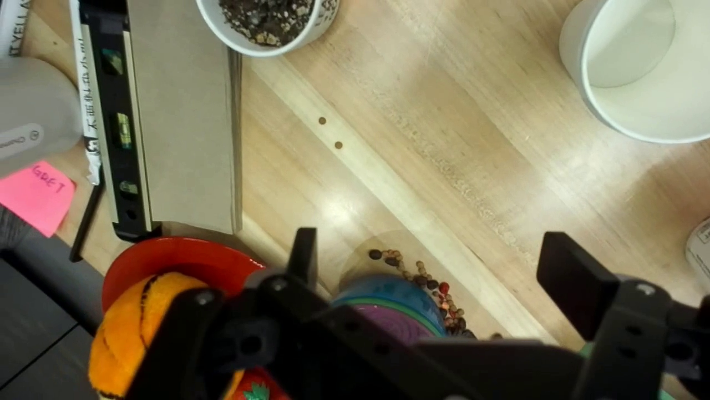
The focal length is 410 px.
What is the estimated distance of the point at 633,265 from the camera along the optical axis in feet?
0.996

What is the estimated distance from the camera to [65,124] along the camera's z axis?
0.344 m

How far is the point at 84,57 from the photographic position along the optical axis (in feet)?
1.091

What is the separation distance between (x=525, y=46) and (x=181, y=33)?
0.242 m

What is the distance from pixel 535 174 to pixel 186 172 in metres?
0.280

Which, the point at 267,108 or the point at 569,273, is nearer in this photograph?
the point at 569,273

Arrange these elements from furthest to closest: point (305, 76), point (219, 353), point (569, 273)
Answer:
point (305, 76) → point (569, 273) → point (219, 353)

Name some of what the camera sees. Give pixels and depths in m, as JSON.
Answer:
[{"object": "round red plate", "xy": [171, 253], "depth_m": 0.380}, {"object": "black spirit level", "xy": [123, 161], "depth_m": 0.358}, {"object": "flat tan slab", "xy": [183, 122], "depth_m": 0.329}, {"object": "orange fabric-looking pumpkin", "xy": [128, 328], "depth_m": 0.341}]

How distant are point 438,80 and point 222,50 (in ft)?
0.518

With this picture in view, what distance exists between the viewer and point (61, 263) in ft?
5.977

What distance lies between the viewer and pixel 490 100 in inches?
11.06

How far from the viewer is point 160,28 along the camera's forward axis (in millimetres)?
303

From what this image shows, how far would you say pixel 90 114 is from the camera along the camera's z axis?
35.0 centimetres

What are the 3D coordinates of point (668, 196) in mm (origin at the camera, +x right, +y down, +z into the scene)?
(215, -3, 280)

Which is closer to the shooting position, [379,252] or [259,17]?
[259,17]

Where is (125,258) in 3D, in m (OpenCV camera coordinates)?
(-0.223, 0.056, 0.394)

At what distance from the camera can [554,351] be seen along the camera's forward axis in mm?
93

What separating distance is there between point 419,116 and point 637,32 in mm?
137
